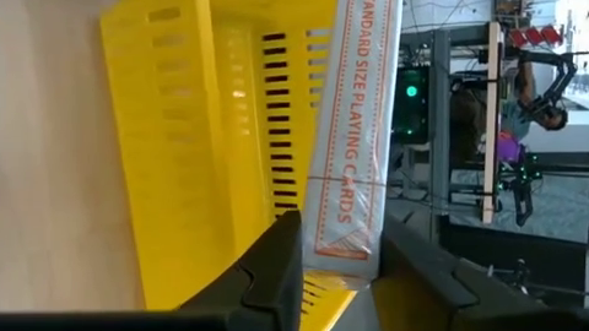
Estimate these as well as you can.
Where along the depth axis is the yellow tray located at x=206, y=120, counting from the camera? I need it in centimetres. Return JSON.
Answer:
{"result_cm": 10.5}
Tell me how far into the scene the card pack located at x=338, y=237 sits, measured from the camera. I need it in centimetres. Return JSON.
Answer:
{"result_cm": 9.1}
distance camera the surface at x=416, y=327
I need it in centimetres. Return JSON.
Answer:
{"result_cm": 6.7}
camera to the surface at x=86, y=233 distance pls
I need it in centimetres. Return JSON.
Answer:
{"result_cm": 13.8}
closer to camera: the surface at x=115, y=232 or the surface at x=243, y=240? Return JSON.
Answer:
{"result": "surface at x=115, y=232"}
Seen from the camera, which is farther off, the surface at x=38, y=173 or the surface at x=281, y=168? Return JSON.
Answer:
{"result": "surface at x=281, y=168"}
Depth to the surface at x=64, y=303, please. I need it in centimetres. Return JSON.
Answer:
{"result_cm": 13.2}
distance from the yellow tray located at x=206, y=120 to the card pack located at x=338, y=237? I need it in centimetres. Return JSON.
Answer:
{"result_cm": 4.6}
